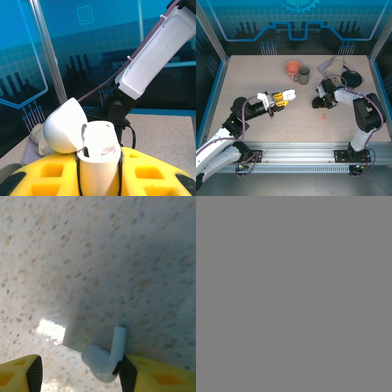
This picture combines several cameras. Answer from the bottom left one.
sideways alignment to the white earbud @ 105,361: right: 13 millimetres
